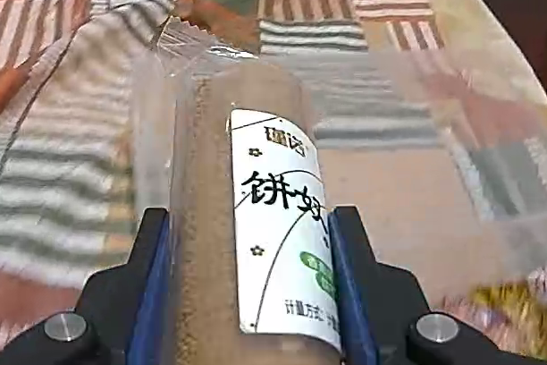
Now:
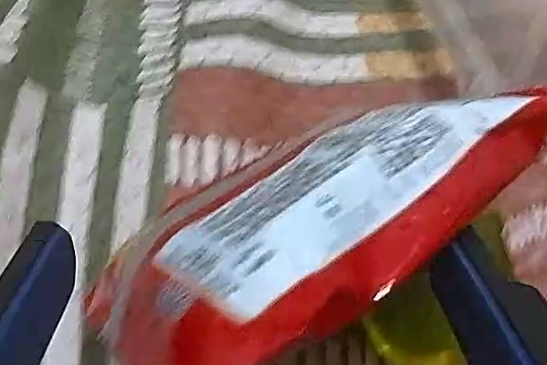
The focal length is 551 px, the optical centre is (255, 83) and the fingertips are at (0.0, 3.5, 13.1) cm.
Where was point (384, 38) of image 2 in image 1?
[120, 254]
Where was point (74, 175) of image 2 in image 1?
out of view
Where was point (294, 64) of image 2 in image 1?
[48, 271]
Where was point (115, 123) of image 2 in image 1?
out of view
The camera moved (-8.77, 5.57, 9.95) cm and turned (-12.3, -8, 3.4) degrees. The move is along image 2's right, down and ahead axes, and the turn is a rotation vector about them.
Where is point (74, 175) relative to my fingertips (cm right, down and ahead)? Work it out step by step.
In image 1: out of view, so can't triangulate
Estimated depth ≈ 18.7 cm
Right of the camera ≈ -6.5 cm
Down from the camera ≈ 3.3 cm
From the fingertips = (right, down, depth) - fingertips = (-6.5, 3.3, 18.7) - (0.0, 3.5, 13.1) = (-6.5, -0.2, 5.6) cm
Would the fingertips close on that exact spot? no
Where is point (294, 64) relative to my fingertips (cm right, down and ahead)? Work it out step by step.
In image 1: (48, 271)
Lens distortion: too large to triangulate
Estimated depth ≈ 21.7 cm
Right of the camera = (x - centre x) · depth / focal length = (294 - 255) · 21.7 / 551 = 1.5 cm
Down from the camera = (y - centre y) · depth / focal length = (64 - 83) · 21.7 / 551 = -0.7 cm
From the fingertips = (right, down, depth) - fingertips = (1.5, -0.7, 21.7) - (0.0, 3.5, 13.1) = (1.5, -4.2, 8.6) cm
Would the fingertips close on that exact spot? no
